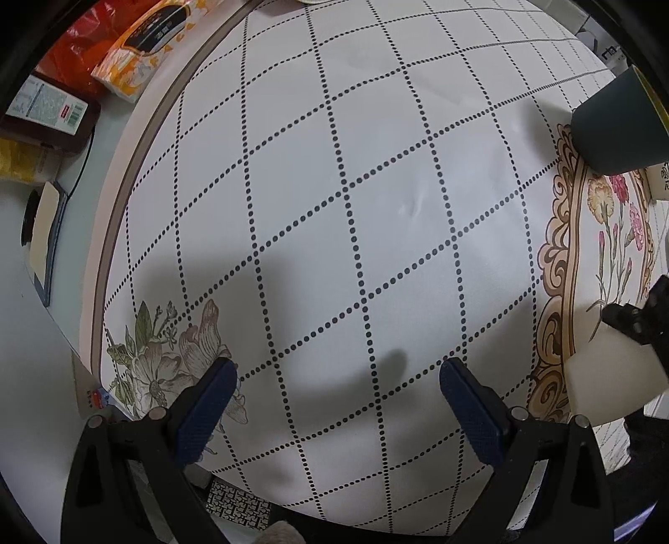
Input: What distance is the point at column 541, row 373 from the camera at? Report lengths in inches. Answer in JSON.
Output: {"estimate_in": 5.5}
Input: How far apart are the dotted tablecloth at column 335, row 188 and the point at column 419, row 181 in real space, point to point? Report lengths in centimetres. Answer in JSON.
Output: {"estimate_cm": 5.0}
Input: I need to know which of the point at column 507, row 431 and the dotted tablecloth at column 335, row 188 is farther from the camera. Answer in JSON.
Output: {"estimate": "dotted tablecloth at column 335, row 188"}
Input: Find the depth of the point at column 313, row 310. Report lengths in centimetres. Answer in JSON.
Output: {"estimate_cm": 14.8}
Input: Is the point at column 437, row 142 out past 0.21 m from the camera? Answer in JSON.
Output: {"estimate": false}
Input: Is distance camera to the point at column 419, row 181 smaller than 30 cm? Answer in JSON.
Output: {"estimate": true}
